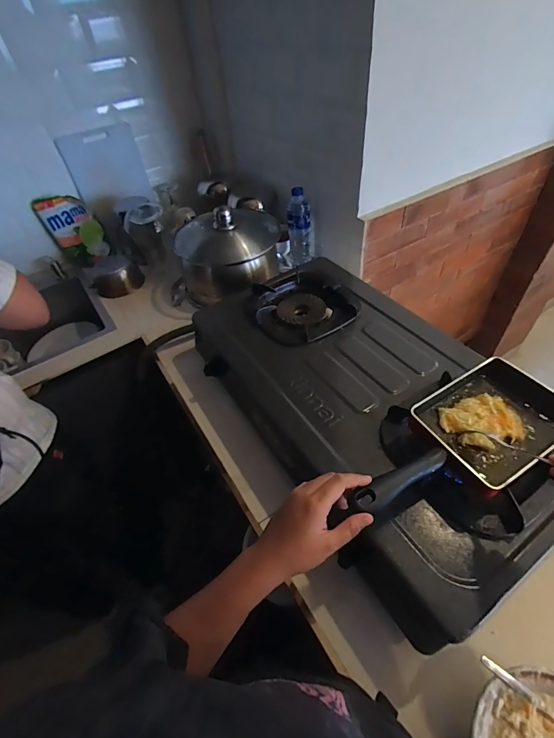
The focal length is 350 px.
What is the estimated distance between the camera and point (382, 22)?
25.66 inches

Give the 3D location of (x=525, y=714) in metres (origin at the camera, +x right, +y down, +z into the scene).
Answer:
(0.268, 0.372, 0.375)

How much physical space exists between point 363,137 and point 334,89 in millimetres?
119

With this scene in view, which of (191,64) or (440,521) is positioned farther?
(191,64)

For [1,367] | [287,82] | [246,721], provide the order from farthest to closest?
[1,367] > [287,82] > [246,721]

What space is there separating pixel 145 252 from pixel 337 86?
27.35 inches

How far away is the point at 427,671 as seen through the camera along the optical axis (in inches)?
17.15

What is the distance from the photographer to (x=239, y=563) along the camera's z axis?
36.6 cm

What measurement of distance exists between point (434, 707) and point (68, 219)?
1427mm

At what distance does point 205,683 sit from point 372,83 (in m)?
0.950

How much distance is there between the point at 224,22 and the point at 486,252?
1.128 metres

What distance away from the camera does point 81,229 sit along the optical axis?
115.7cm

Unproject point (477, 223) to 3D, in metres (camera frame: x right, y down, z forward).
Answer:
(0.666, -0.483, 1.155)

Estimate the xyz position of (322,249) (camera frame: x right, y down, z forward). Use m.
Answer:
(0.137, -0.363, 1.057)

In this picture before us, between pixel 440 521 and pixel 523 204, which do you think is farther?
pixel 523 204

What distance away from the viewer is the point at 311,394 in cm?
58.7

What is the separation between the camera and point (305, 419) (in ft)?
1.809

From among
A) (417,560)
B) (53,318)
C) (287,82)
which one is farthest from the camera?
(53,318)

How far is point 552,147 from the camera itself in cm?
113.9

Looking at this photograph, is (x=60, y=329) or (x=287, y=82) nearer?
(x=287, y=82)

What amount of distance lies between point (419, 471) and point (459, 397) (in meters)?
0.161

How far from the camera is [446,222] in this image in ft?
3.494

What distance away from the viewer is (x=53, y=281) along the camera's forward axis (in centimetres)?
113.8
